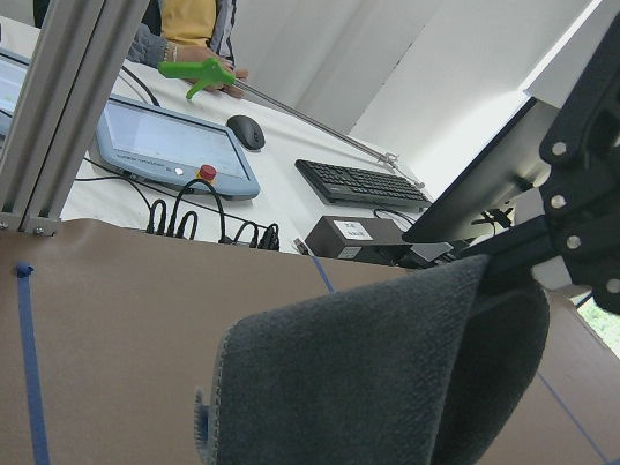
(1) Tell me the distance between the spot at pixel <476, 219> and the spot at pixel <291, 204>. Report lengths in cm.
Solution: 37.4 cm
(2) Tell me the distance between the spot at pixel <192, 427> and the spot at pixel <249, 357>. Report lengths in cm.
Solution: 27.3 cm
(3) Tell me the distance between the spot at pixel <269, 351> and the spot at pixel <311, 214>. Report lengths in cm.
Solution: 89.3 cm
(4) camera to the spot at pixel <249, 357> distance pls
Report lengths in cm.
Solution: 24.6 cm
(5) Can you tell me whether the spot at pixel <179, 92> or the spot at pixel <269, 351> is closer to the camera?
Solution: The spot at pixel <269, 351>
